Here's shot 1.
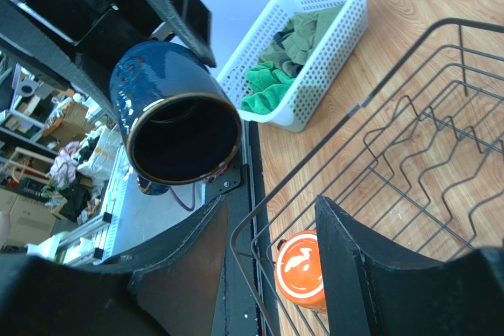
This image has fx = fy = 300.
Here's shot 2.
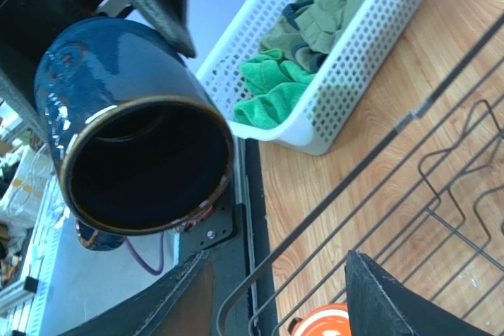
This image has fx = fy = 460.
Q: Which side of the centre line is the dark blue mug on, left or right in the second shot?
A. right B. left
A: B
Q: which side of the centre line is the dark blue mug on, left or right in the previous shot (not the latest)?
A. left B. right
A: A
